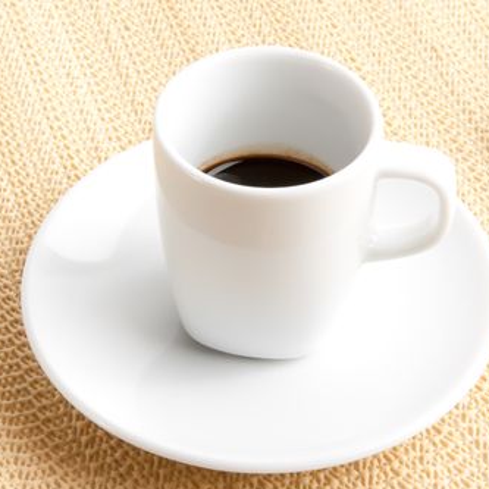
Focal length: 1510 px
Is the saucer rim at (303, 458) more than 200 mm wide, edge to edge? (yes/no) Answer: No
What is the real-world size of the white saucer at (229, 394) at its longest? Roughly is fine. Answer: 121 mm
How far does the cup rim at (282, 190) extend at its longest? Roughly is fine. Answer: 57 mm
From where this photo was taken, how far away is the cup rim at (282, 190)? Roughly is fine. Answer: 355 mm
Report the depth value at the saucer rim at (303, 458). Roughly is fine. Answer: 361 mm
